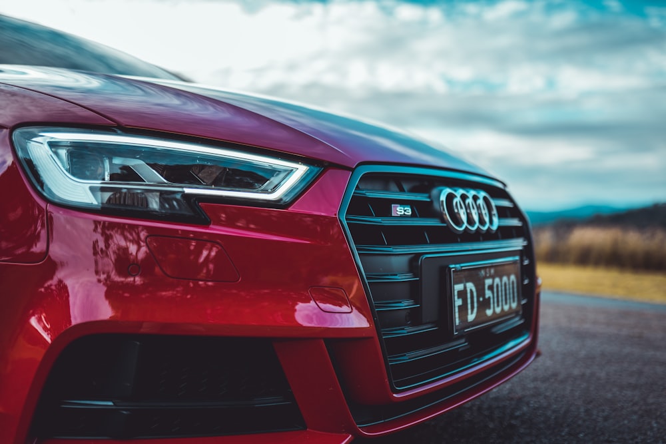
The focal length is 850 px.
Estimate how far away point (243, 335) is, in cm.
155.7
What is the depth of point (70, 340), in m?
1.476
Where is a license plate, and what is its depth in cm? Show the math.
Position in the image: (485, 293)
Edges: (453, 317), (519, 265)
Span in pixels = sqrt((519 - 453)**2 + (317 - 265)**2) = 84 px
Real span ~ 20.4 cm
Distance from the camera = focal length * real span / span in pixels = 850 * 20.4 / 84 = 206.4 cm
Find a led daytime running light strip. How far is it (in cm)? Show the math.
Position in the image: (191, 150)
Edges: (43, 132), (299, 180)
Span in pixels = sqrt((299 - 43)**2 + (180 - 132)**2) = 260 px
Real span ~ 49.0 cm
Distance from the camera = focal length * real span / span in pixels = 850 * 49.0 / 260 = 160.2 cm
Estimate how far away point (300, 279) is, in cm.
160.6
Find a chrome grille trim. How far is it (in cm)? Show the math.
Position in the image: (401, 268)
Edges: (397, 168), (457, 370)
Span in pixels = sqrt((457 - 397)**2 + (370 - 168)**2) = 211 px
Real span ~ 45.7 cm
Distance from the camera = focal length * real span / span in pixels = 850 * 45.7 / 211 = 184.1 cm
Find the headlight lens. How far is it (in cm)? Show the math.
Position in the image: (149, 173)
Edges: (21, 160), (306, 184)
Span in pixels = sqrt((306 - 21)**2 + (184 - 160)**2) = 286 px
Real span ~ 52.4 cm
Distance from the camera = focal length * real span / span in pixels = 850 * 52.4 / 286 = 155.7 cm
